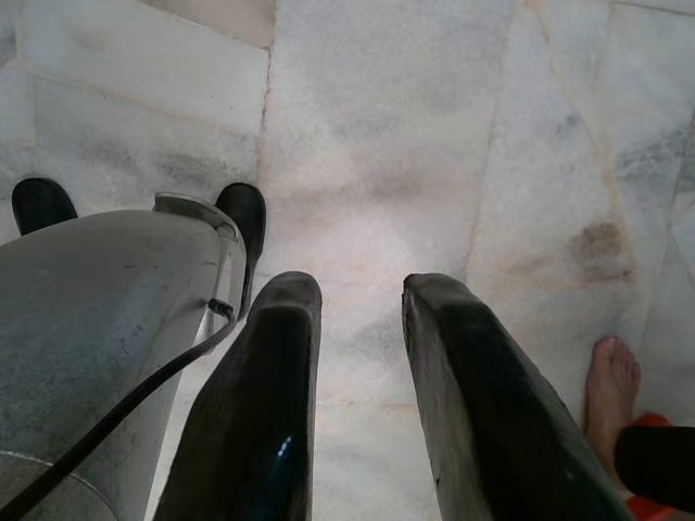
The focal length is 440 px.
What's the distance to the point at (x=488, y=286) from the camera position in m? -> approximately 0.669 meters
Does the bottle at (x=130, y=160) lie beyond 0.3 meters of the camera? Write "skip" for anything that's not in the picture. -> skip
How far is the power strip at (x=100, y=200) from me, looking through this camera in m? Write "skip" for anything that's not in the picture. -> skip
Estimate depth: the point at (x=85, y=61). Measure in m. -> approximately 0.549 meters
